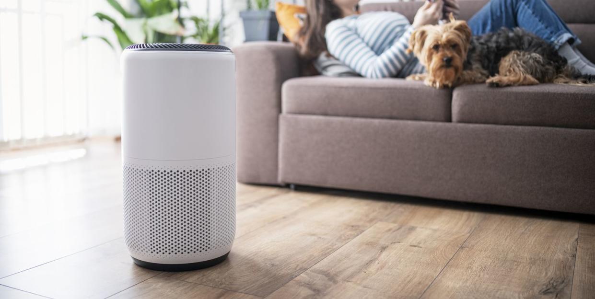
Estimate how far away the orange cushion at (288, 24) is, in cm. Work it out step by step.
Edges: (291, 3), (291, 42)
True span: about 21.0 cm
Span in pixels = 42 - 3 = 39 px
Focal length: about 540 px
Distance from the camera = focal length * true span / span in pixels = 540 * 21.0 / 39 = 290.8 cm
